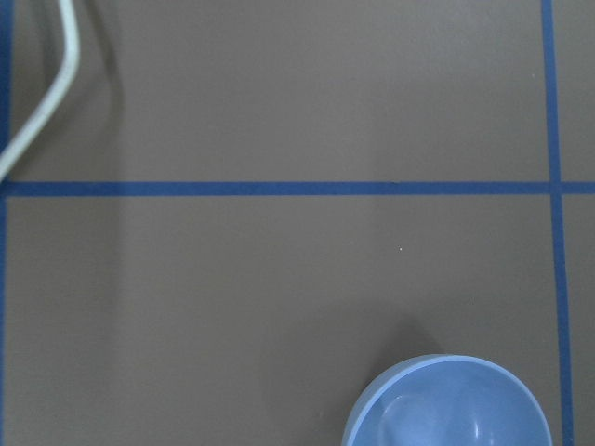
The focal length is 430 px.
**Question:** Can you tell how far pixel (419, 186) is from the camera?
**Answer:** around 325 millimetres

**Question:** Along the viewing direction, how far away is pixel (359, 178)?
**Answer:** around 318 millimetres

**Question:** What is the depth value of pixel (363, 173)?
**Answer:** around 319 millimetres

